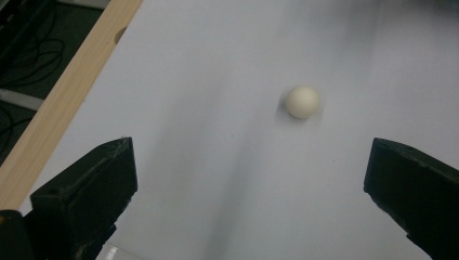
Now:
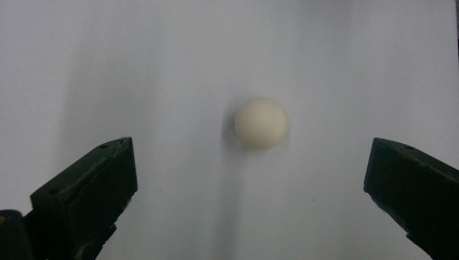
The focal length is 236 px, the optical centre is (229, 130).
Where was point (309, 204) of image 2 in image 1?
[330, 164]
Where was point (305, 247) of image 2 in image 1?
[323, 192]
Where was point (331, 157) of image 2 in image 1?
[351, 137]
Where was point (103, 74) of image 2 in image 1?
[213, 68]
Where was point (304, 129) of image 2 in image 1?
[334, 116]
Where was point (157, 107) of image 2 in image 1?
[240, 90]
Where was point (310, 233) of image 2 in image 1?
[328, 183]
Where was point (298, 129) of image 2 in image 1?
[329, 115]
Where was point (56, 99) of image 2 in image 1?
[185, 78]
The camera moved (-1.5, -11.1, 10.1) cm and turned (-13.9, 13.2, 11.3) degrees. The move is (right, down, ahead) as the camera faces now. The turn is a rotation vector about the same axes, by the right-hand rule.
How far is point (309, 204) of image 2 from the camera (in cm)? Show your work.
Match in image 1: (330, 164)
Lens distortion: small
Without the rotation = (330, 164) rotated by (13.9, -13.2, -11.3) degrees = (270, 92)
Shift in y = 92 - 204 = -112 px
Pixels from centre = 92 - 130 = -38 px
Depth = (focal length * move down - pixels from centre * move ahead) / shift = (236 * (-11.1) - (-38) * 10.1) / (-112) = (-2619.6 - (-383.8)) / (-112) = -2235.8 / (-112) = 20.0 cm
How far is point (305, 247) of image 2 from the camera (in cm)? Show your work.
Match in image 1: (323, 192)
Lens distortion: small
Without the rotation = (323, 192) rotated by (13.9, -13.2, -11.3) degrees = (267, 119)
Shift in y = 119 - 247 = -128 px
Pixels from centre = 119 - 130 = -11 px
Depth = (focal length * move down - pixels from centre * move ahead) / shift = (236 * (-11.1) - (-11) * 10.1) / (-128) = (-2619.6 - (-111.1)) / (-128) = -2508.5 / (-128) = 19.6 cm
